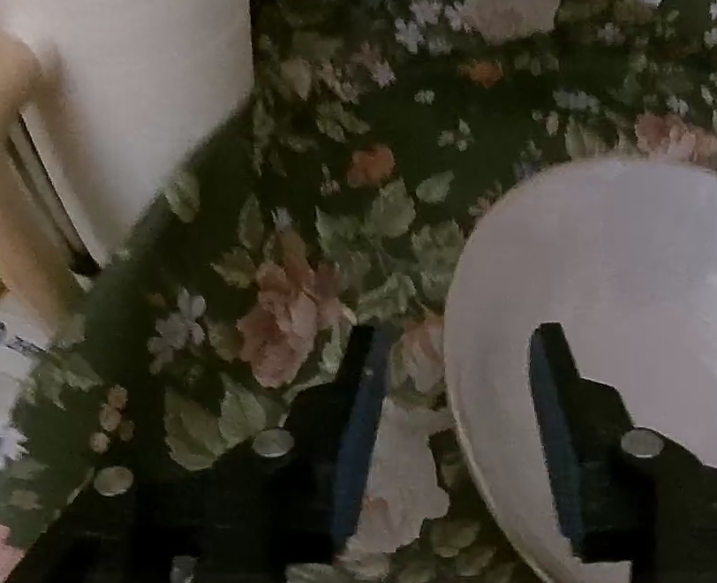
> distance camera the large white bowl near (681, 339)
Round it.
Roughly 6 in.
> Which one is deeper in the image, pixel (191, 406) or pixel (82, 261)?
Pixel (82, 261).
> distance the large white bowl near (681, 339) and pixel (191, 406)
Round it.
Roughly 6 in.
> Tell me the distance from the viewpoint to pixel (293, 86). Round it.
Roughly 8 in.
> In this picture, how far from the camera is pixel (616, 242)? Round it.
Roughly 6 in.
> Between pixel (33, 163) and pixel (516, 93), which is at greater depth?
Pixel (516, 93).
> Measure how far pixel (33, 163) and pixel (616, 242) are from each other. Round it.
Roughly 7 in.
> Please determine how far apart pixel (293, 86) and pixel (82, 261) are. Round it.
Roughly 4 in.
